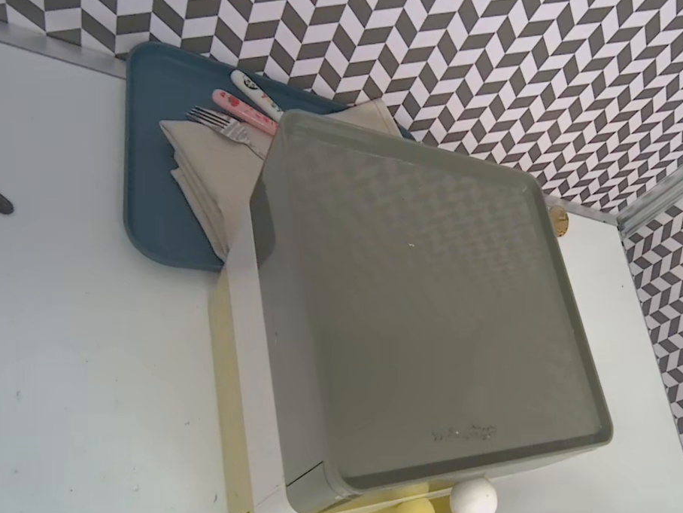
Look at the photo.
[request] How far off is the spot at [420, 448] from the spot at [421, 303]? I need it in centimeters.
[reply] 8.1 centimetres
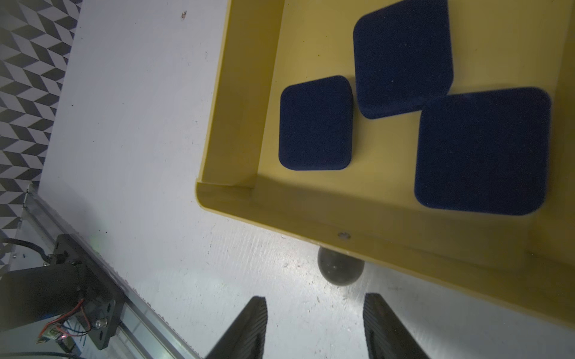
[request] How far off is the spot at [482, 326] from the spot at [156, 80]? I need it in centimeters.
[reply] 38.6 centimetres
